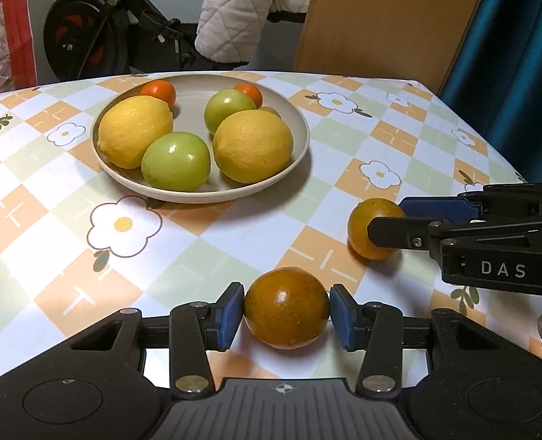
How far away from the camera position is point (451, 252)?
4.81 inches

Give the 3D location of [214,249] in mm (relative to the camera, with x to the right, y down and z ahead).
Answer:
(-38, 20, 211)

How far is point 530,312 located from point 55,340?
36.7 cm

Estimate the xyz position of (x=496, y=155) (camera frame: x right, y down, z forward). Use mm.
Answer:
(349, -100, 394)

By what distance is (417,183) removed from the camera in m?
0.30

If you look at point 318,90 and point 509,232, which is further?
point 318,90

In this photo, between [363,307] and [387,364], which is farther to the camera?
[363,307]

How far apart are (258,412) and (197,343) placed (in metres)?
0.03

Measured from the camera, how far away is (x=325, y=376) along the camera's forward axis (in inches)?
6.43

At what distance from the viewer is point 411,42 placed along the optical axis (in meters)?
0.51

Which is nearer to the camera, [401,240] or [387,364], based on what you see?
[387,364]

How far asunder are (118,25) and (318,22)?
760 mm

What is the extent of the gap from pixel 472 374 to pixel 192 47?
104.5cm

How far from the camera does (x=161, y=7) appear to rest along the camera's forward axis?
1.06 m

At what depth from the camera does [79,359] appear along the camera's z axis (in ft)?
0.21

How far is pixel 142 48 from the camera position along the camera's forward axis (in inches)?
37.42

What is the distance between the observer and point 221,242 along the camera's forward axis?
216 mm
